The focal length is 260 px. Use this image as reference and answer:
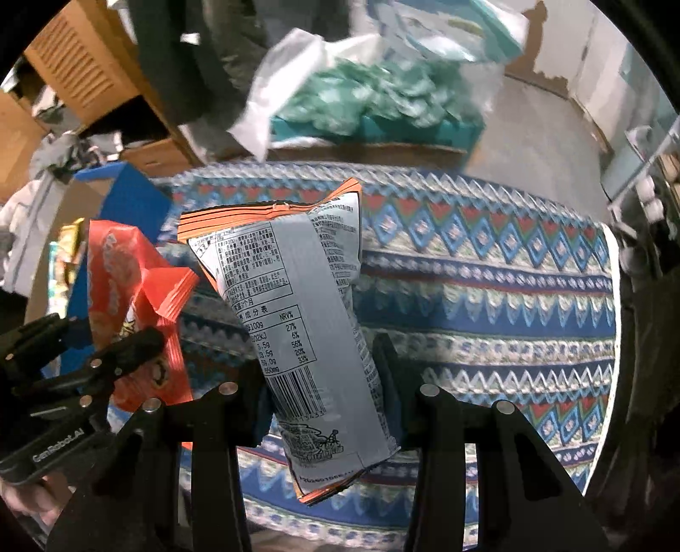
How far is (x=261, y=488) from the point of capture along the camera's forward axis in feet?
0.617

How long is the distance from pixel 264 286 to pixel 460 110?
384mm

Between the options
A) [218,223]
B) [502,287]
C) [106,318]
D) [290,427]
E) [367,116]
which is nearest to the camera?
[290,427]

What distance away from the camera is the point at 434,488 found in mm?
39

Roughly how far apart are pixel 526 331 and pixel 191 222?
0.301 m

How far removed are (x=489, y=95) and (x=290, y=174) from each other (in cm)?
28.2

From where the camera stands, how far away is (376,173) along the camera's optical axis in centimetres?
27.4

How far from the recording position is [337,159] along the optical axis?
0.418 metres

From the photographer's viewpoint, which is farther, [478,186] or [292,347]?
[478,186]

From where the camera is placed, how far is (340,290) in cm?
8.6

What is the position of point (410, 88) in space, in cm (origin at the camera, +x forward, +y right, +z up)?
(27.2, 10.8, 24.8)

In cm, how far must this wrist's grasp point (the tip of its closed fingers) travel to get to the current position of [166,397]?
11.4

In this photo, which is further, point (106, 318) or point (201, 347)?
point (201, 347)

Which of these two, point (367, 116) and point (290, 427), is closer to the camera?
point (290, 427)

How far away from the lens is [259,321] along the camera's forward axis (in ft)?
0.270

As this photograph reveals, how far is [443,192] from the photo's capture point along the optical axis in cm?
25.8

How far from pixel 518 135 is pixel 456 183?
914mm

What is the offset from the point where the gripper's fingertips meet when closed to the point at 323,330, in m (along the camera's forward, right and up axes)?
(-0.048, -0.003, 0.019)

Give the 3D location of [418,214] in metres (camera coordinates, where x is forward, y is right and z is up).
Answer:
(0.263, 0.095, 0.064)

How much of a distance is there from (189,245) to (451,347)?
23.6 cm

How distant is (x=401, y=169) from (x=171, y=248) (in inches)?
11.45

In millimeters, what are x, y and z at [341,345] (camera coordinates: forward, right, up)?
(82, 4, -23)

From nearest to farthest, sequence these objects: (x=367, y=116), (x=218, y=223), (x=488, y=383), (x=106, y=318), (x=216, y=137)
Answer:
(x=218, y=223) → (x=106, y=318) → (x=488, y=383) → (x=367, y=116) → (x=216, y=137)

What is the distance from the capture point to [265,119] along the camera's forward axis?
37.0 cm

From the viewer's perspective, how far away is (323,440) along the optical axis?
0.252 ft

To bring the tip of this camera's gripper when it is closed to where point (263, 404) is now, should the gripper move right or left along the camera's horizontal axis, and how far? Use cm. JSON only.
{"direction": "left", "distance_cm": 2.2}

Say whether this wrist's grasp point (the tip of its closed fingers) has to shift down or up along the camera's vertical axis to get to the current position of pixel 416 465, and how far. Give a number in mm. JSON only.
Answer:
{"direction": "down", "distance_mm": 144}
